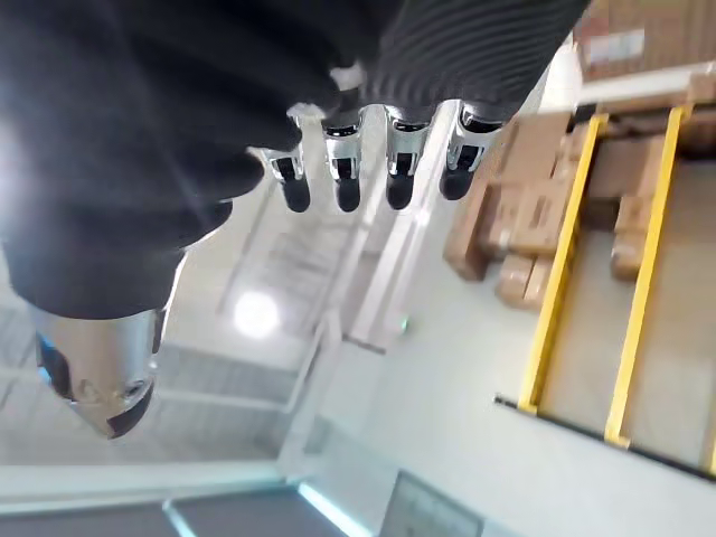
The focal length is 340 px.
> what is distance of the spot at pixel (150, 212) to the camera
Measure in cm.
The spot at pixel (150, 212) has a depth from the camera of 7.5 centimetres.
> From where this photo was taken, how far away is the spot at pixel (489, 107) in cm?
In this image, the depth of the spot at pixel (489, 107) is roughly 10.8 centimetres.
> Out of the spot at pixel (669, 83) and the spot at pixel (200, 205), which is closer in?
Looking at the spot at pixel (669, 83) and the spot at pixel (200, 205), the camera sits closer to the spot at pixel (200, 205).
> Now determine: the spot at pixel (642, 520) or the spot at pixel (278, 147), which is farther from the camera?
Comparing the spot at pixel (642, 520) with the spot at pixel (278, 147), the object at greater depth is the spot at pixel (642, 520).
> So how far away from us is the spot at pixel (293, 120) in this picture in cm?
The camera is separated from the spot at pixel (293, 120) by 7.9 centimetres.
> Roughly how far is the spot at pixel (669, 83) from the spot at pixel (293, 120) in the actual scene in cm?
Going straight from the spot at pixel (669, 83) to the spot at pixel (293, 120) covers 253.4 centimetres.
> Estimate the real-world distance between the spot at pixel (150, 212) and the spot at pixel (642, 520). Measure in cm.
The distance separating the spot at pixel (150, 212) and the spot at pixel (642, 520) is roughly 240.6 centimetres.
